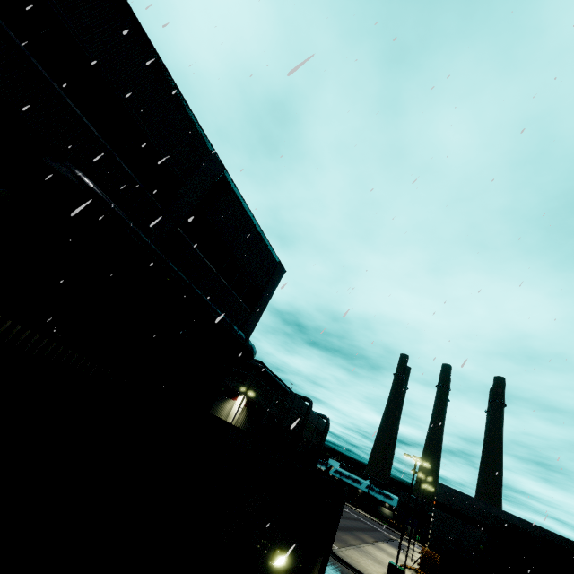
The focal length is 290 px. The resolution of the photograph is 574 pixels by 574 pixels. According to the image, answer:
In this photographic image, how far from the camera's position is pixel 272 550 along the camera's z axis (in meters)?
7.02

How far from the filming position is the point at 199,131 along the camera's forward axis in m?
13.1

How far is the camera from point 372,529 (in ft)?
192

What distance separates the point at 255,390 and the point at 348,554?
24.3 meters

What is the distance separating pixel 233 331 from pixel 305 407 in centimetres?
5337

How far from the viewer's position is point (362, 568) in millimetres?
23656

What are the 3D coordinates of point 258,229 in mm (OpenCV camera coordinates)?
(-1703, -3486, 17297)

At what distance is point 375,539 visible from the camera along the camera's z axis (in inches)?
1823

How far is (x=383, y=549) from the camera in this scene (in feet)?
127

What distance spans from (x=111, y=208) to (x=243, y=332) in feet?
32.3

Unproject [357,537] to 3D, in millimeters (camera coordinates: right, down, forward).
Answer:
(9598, 34173, 39125)

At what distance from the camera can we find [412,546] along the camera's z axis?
204 feet

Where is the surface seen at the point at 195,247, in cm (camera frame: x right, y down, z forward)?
(-437, -187, 1377)

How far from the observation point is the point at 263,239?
17.9 m

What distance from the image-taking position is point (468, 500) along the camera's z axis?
41344mm
